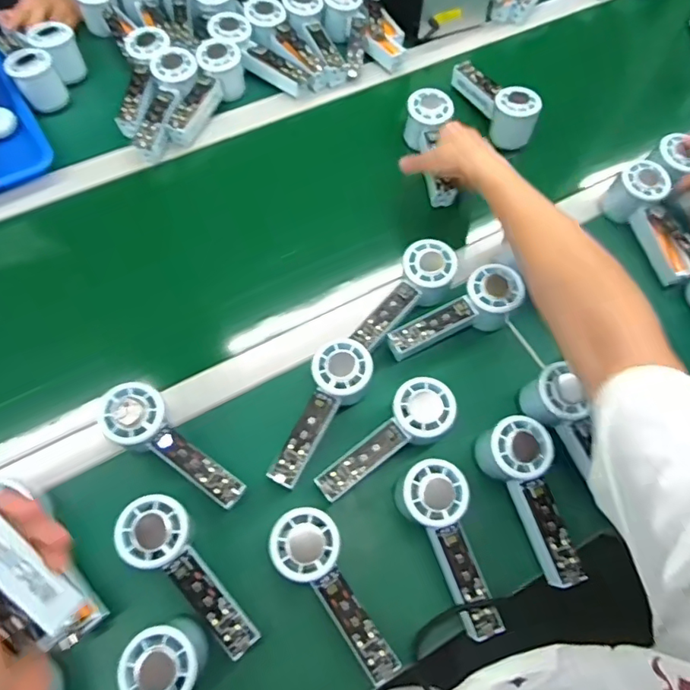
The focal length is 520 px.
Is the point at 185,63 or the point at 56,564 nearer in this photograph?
the point at 56,564

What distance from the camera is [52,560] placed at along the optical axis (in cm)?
27.1

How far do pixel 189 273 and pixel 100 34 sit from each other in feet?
1.423

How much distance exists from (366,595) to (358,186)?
0.808 m

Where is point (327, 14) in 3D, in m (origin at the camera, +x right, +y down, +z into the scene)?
(-0.025, -0.492, 0.769)

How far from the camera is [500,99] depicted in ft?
2.259

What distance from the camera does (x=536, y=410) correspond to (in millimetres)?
536

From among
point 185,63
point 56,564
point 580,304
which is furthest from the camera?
point 185,63

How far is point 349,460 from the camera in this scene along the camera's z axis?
49.1 centimetres

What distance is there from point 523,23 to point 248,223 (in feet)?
2.001

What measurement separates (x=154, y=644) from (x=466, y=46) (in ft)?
2.947

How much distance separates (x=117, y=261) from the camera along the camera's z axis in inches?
38.44

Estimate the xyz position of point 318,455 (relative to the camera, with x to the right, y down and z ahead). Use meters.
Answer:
(-0.028, 0.117, 0.546)

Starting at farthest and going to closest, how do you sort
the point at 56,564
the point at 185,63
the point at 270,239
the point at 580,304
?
1. the point at 270,239
2. the point at 185,63
3. the point at 580,304
4. the point at 56,564

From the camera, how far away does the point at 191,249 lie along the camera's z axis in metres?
1.048

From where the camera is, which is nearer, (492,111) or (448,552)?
(448,552)

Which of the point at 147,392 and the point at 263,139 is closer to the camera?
the point at 147,392

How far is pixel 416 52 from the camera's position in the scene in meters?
0.792

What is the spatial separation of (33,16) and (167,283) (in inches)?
18.63

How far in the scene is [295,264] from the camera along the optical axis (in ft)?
3.712

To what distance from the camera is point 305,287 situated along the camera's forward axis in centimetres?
115.2

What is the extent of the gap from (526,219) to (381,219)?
2.096 feet

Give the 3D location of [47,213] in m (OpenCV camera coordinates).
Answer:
(-0.492, -0.218, 0.854)
